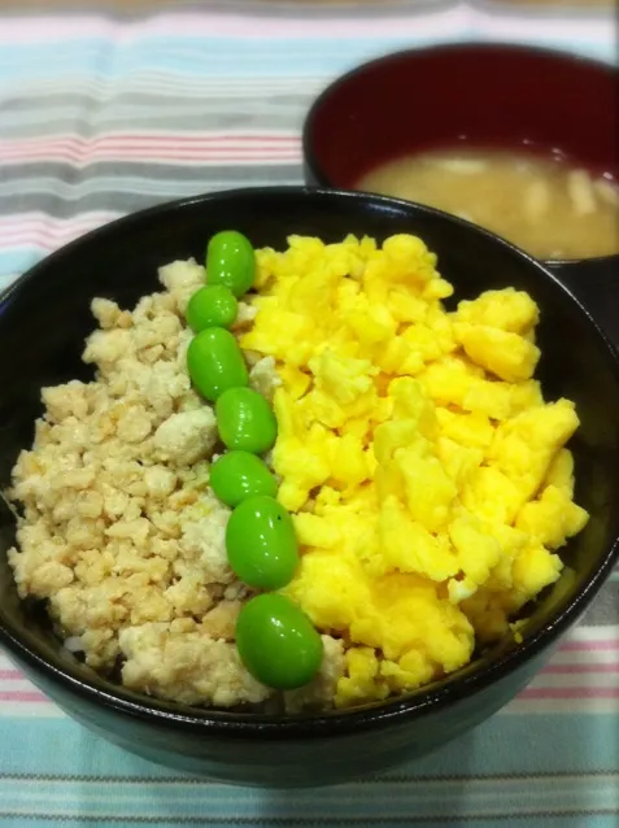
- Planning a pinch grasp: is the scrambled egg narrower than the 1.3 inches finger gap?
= No.
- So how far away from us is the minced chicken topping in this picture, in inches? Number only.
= 11
